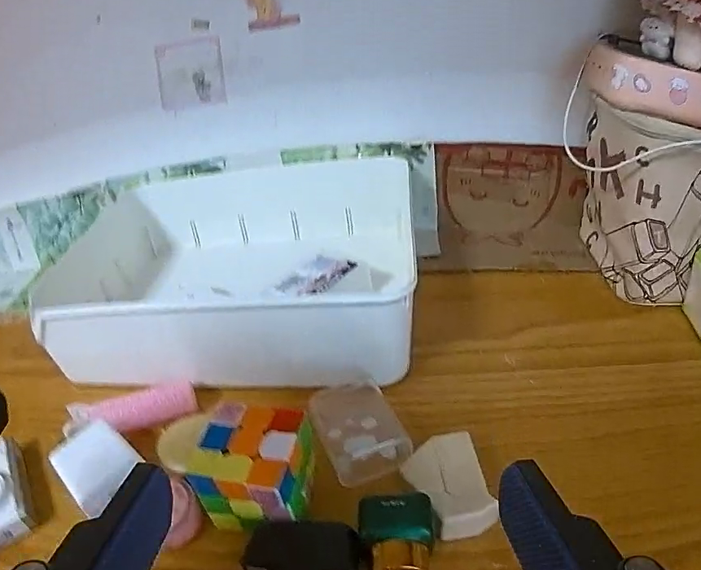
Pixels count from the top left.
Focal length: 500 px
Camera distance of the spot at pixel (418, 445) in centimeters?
30.5
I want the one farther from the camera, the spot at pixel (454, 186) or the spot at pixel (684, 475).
spot at pixel (454, 186)
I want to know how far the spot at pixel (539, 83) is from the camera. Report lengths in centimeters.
44.3
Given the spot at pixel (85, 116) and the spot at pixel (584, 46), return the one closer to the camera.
spot at pixel (584, 46)
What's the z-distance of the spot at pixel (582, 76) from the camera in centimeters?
43.0
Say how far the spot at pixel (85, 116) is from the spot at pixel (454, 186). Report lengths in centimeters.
41.2
